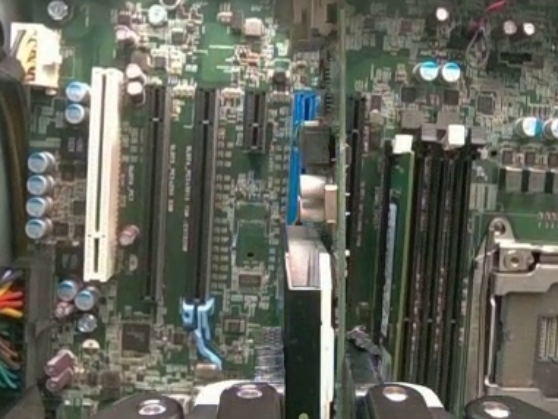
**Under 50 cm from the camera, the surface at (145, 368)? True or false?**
True.

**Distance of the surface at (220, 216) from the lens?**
Depth: 24.8 cm.

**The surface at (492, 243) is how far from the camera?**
Approximately 24.9 cm.

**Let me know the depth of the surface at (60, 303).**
I'd say 24.2 cm.

